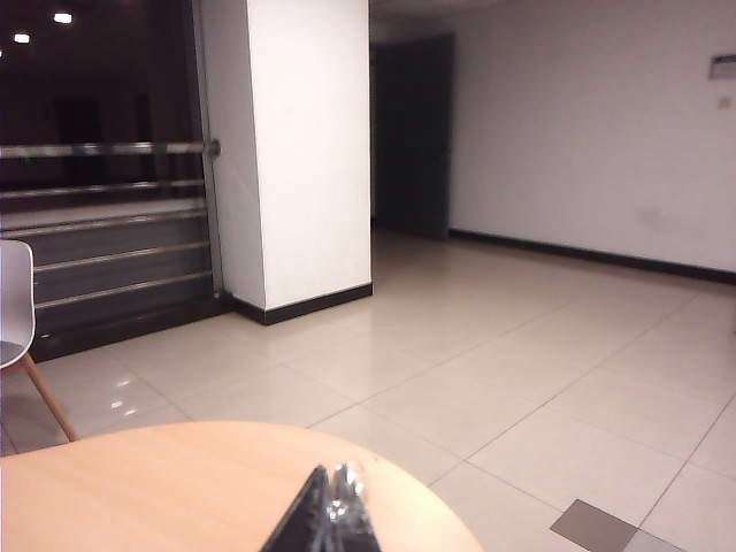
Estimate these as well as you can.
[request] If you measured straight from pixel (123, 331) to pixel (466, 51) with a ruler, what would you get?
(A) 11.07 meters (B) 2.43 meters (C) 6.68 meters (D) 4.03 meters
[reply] (D)
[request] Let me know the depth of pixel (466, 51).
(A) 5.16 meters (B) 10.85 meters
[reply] (A)
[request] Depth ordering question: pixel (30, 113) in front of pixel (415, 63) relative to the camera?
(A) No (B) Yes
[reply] (B)
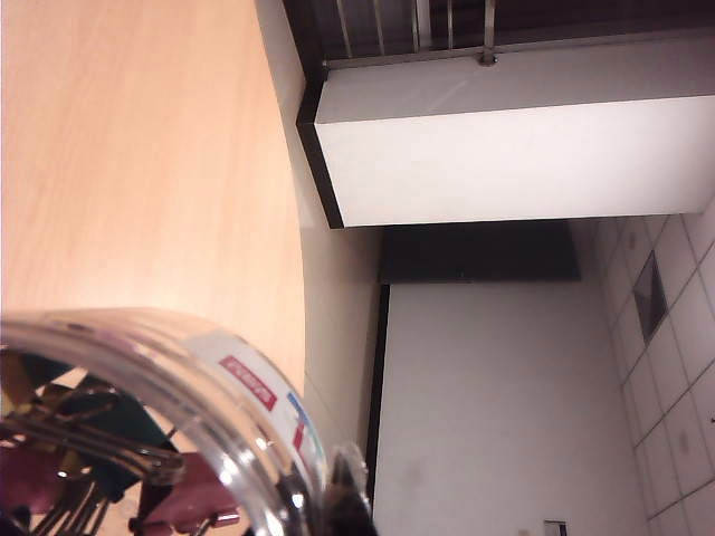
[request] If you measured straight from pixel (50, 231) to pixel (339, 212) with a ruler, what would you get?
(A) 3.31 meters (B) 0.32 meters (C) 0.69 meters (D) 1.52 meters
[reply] (A)
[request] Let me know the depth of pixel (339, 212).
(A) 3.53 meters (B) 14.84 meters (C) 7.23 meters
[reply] (A)
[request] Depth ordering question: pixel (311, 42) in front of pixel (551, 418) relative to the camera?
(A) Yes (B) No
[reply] (A)
